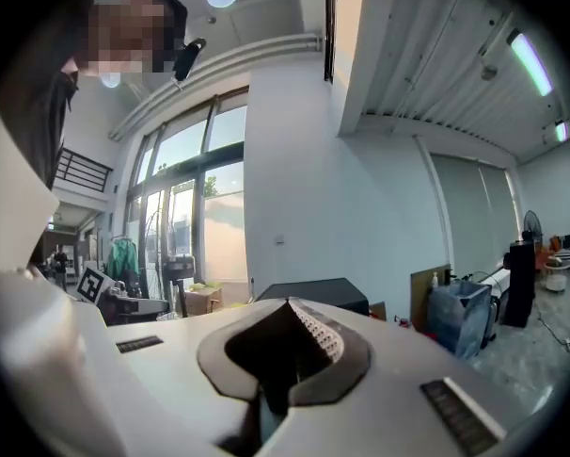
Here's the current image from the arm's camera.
please estimate depth for the machine near (315,292)
Report lengths in cm. Roughly 84 cm.
If you stretched a string from the machine near (315,292) straight to pixel (416,154), how long would it be? Report lengths in cm. Roughly 210 cm.
depth from camera for pixel (403,217)
Report lengths in cm. Roughly 127 cm.
Estimate, in the real 3D scene, the distance from pixel (399,190) to pixel (333,171). Report lengths in cm. Roughly 79 cm.
Let me know whether pixel (339,166) is farther from the camera than 60 cm. (yes/no) Yes.
